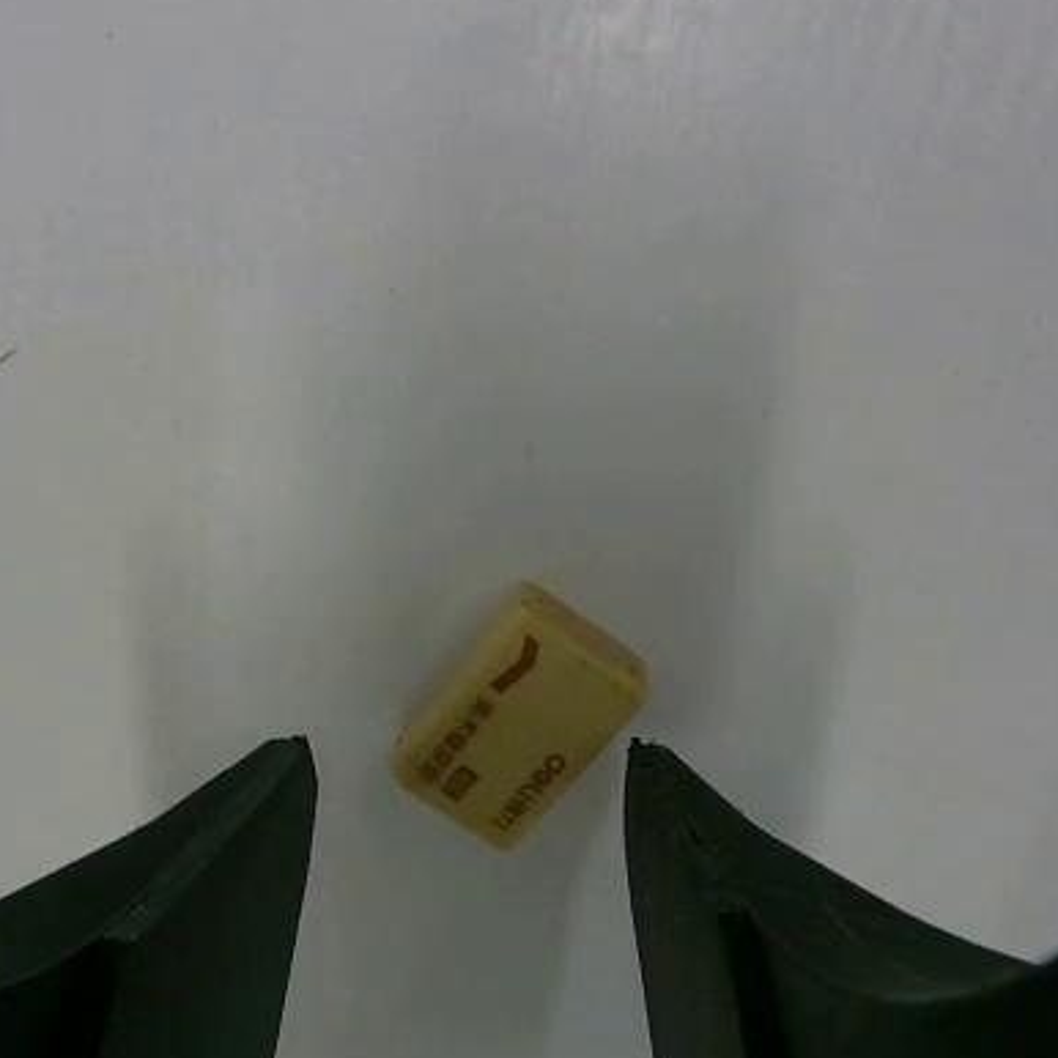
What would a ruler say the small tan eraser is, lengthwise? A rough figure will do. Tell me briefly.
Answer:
In real life, the small tan eraser is about 3 cm long.
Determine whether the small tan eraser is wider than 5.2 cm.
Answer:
no
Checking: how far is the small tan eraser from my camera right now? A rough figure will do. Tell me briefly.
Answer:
Measured from the camera, the small tan eraser is 15 cm away.
